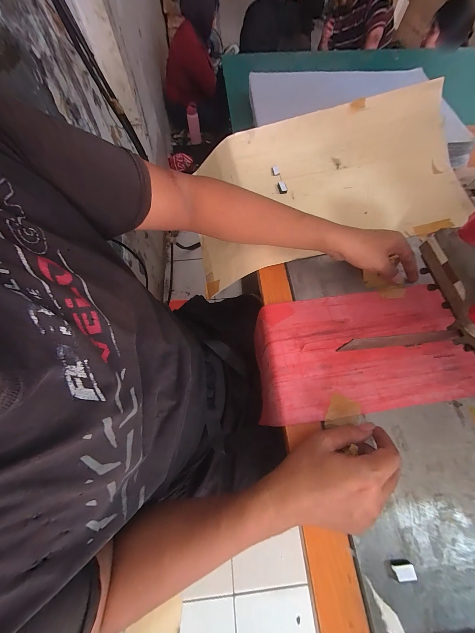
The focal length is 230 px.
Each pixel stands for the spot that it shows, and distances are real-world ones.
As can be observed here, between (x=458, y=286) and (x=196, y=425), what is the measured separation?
395mm

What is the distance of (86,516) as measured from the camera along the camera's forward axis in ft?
0.640

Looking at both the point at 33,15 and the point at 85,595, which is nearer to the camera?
the point at 85,595

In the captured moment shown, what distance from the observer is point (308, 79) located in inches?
25.61

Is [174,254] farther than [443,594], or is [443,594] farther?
[174,254]

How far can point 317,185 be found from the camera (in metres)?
0.473

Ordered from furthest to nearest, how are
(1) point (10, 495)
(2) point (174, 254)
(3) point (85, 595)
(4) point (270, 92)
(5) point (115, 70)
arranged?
(2) point (174, 254)
(5) point (115, 70)
(4) point (270, 92)
(3) point (85, 595)
(1) point (10, 495)

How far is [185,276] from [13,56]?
1.007 meters

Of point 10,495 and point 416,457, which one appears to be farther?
point 416,457

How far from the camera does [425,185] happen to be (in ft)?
1.622

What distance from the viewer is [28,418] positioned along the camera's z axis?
0.535 ft

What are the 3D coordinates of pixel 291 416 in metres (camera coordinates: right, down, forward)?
(0.074, 0.137, 0.311)

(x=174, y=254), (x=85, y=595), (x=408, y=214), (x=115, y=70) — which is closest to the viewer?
(x=85, y=595)

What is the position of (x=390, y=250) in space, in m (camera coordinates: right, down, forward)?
(0.235, -0.101, 0.349)

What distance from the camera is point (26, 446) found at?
0.510 feet

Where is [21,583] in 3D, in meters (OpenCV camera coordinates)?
(-0.141, 0.175, 0.149)

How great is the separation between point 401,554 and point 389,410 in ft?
0.492

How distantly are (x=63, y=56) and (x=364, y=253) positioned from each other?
0.888m

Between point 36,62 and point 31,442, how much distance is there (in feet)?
2.588

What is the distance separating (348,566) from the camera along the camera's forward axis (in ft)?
0.813

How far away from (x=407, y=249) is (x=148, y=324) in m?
0.410

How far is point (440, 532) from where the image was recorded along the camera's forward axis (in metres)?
0.261

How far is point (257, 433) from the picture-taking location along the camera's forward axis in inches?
16.94
